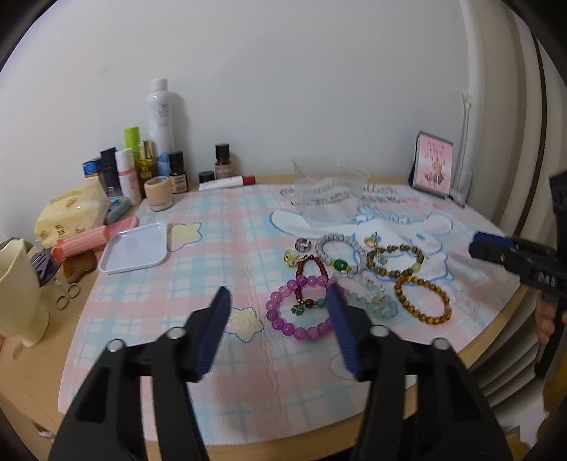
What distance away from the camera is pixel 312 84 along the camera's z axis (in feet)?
1.346

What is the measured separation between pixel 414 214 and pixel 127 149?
552 millimetres

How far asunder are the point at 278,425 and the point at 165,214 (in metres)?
0.324

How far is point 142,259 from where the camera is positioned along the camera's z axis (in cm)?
21.7

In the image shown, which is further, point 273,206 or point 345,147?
point 345,147

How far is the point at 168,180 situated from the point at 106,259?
0.167 m

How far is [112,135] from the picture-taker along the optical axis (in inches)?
13.30

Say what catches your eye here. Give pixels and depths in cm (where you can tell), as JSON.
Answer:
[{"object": "cream cup", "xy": [18, 291]}, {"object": "pink card", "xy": [434, 163], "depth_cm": 43.2}, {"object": "pink tube", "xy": [92, 238], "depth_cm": 21.3}, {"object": "clear plastic box", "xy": [330, 195]}, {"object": "pastel mat", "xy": [220, 255], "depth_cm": 23.5}, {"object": "white tray", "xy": [135, 248], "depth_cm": 23.1}]

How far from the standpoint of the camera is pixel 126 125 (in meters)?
0.339

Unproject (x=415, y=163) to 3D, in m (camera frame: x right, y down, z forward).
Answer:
(0.359, -0.200, 0.477)

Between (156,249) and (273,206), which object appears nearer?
(156,249)

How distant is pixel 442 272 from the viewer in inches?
8.63

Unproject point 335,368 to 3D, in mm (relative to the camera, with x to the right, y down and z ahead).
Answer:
(39, 94, 134)

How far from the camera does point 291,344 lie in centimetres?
15.1

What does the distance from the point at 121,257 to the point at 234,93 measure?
387 millimetres

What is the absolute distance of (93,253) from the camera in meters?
0.217

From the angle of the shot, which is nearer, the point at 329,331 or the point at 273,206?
the point at 329,331

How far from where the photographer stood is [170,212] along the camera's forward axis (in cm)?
31.8
